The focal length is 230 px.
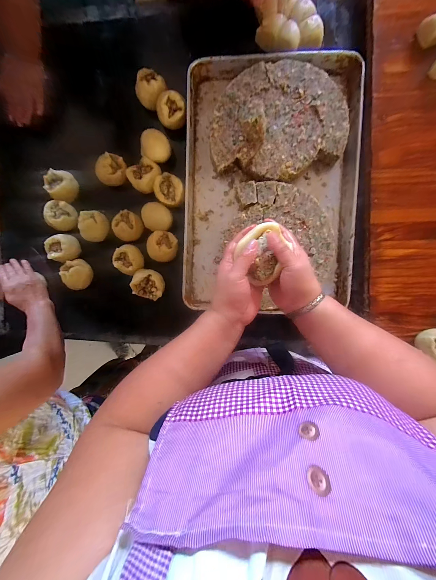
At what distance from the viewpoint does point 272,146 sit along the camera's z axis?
21.18 inches

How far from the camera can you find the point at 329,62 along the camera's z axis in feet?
1.777

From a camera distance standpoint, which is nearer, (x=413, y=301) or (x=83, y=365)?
(x=413, y=301)

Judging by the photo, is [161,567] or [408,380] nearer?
[161,567]

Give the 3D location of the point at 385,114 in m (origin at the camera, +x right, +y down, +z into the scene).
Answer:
(0.386, -0.405, 0.532)

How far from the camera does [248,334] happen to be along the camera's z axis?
61.7 cm

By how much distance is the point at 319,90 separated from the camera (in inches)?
20.41

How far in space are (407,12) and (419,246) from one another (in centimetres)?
52.0

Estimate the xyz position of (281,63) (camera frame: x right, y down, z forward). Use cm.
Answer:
(14.4, -51.7, 52.5)

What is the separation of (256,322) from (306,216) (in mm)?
289

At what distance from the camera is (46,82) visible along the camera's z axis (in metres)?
0.600

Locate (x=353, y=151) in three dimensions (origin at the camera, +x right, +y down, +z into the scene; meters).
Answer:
(0.320, -0.328, 0.547)

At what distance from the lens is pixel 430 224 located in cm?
53.3

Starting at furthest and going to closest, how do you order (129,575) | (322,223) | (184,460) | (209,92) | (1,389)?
(209,92) → (322,223) → (1,389) → (184,460) → (129,575)

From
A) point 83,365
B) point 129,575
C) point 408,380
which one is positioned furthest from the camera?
point 83,365

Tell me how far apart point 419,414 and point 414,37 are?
78.7 centimetres

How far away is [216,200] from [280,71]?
313 millimetres

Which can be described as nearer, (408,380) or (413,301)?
(408,380)

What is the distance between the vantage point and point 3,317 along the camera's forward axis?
70.0 cm

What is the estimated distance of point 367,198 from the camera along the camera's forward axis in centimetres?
55.2

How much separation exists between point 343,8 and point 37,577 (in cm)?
107.9

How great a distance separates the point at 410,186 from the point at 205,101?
0.543 m

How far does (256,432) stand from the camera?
20.2 cm
